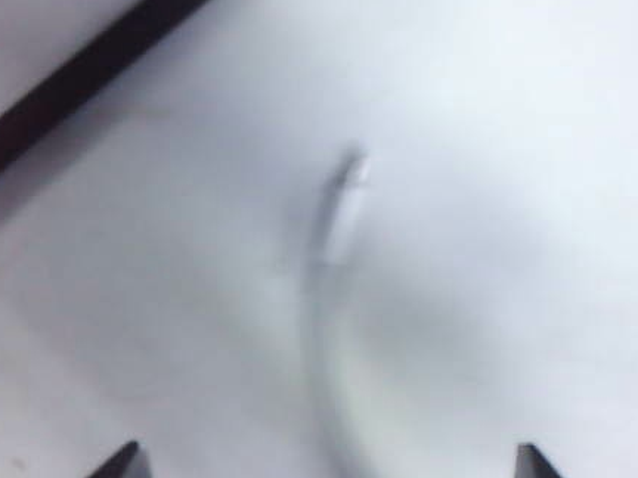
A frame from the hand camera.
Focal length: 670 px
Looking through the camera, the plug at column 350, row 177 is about 160mm away.
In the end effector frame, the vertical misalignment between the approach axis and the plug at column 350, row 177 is 4mm up.
